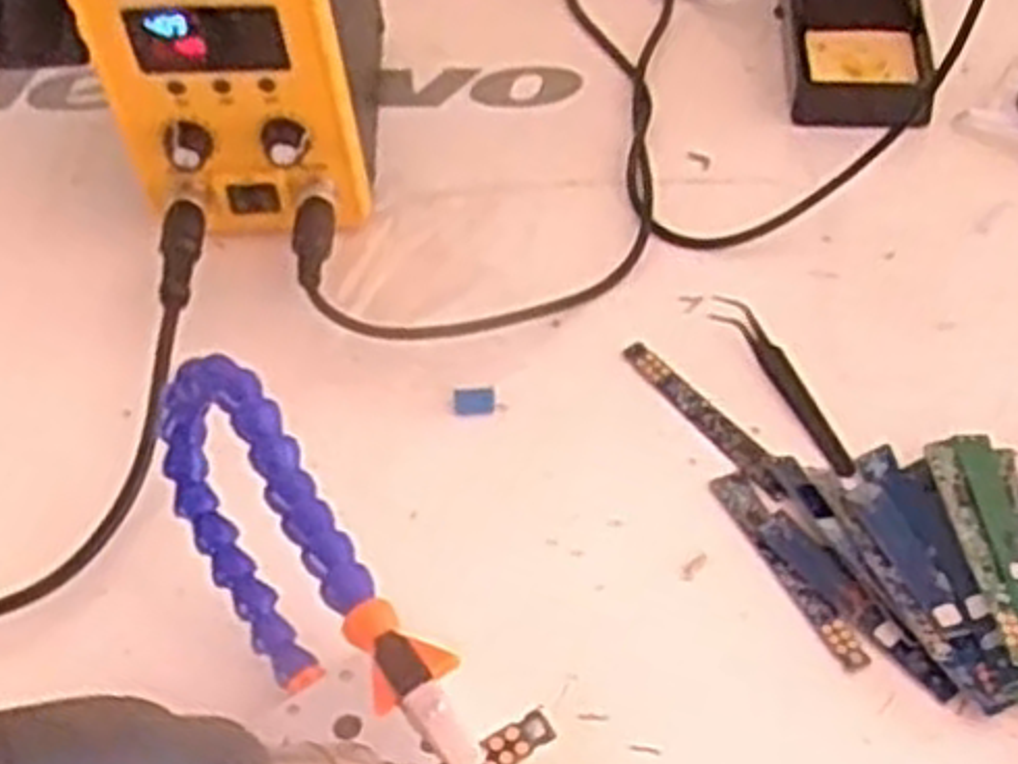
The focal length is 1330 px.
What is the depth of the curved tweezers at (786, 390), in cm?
56.9
